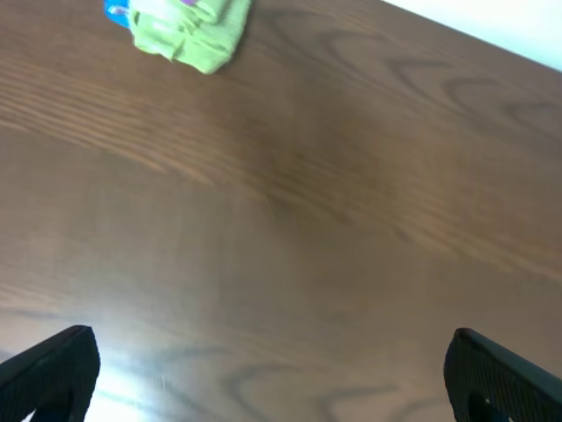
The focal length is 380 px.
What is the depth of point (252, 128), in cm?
49.2
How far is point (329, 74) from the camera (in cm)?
53.2
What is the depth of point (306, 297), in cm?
46.5
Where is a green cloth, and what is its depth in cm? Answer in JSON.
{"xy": [186, 33], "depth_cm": 43.0}
